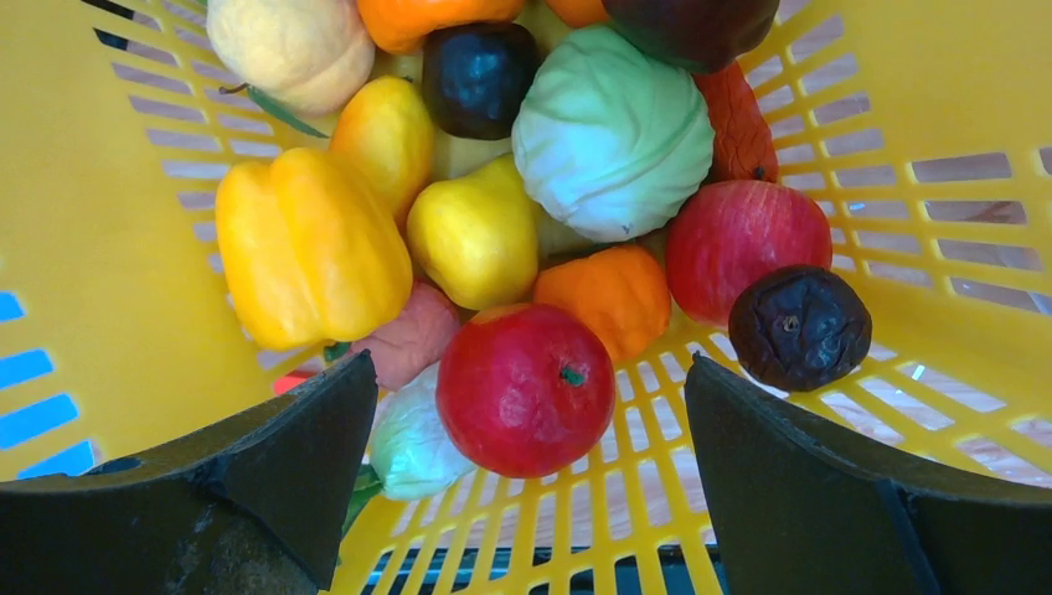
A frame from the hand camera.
To pick up the yellow pepper at (312,247), how wide is it across? (Unit: mm) Roughly is fine.
Answer:
70 millimetres
Find the depth of the dark eggplant at (480,55). (Unit: mm) Roughly is fine.
Answer:
254 millimetres
What's the 3D distance the dark eggplant at (480,55) to the yellow pepper at (312,247)? (Unit: mm) Roughly is fine.
Answer:
122 millimetres
